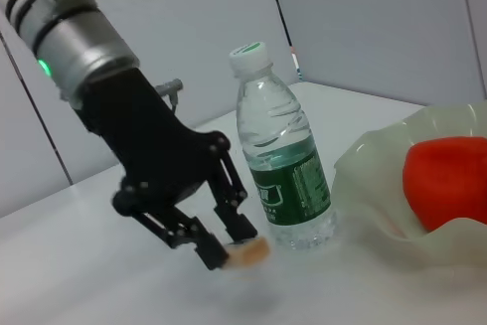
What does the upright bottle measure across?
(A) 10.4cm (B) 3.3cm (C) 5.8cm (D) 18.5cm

(C) 5.8cm

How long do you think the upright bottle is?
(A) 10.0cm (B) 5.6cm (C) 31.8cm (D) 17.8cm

(D) 17.8cm

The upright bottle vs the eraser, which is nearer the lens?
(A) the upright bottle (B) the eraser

(B) the eraser

